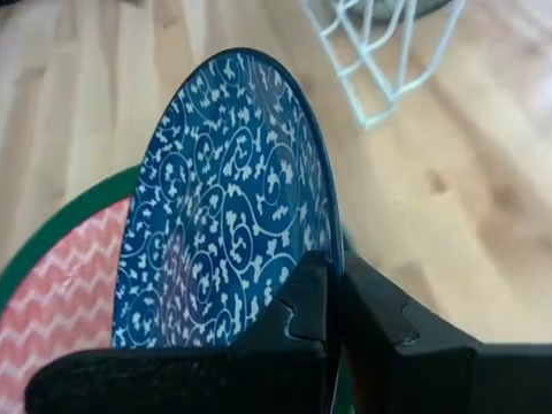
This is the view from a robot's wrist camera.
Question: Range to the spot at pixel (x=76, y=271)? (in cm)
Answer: The depth is 27.3 cm.

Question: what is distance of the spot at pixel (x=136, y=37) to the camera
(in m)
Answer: Somewhere near 0.474 m.

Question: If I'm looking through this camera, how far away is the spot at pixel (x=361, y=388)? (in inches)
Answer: The depth is 3.0 in.

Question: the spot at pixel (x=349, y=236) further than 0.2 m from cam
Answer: Yep.

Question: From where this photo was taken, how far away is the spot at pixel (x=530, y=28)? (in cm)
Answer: It's 33.7 cm away.

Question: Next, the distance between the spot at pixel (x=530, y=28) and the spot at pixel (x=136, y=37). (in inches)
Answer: The distance is about 17.3 in.

